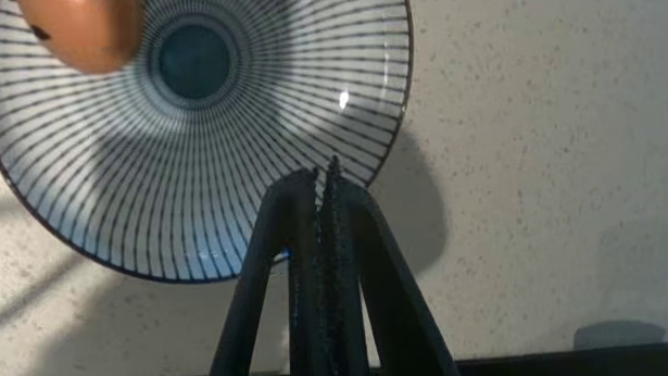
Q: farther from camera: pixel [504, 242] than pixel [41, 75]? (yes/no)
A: yes
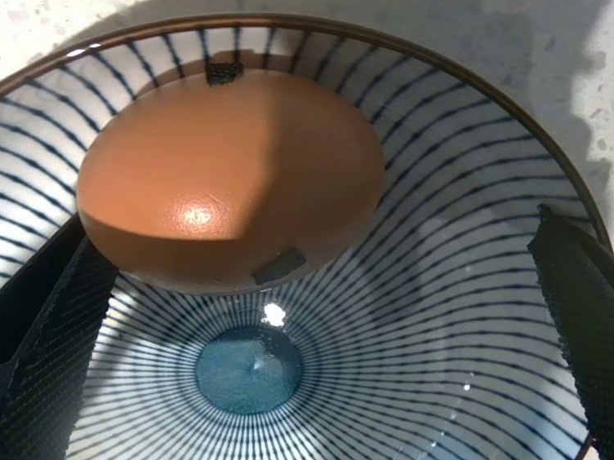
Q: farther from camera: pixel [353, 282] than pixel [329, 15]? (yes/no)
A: yes
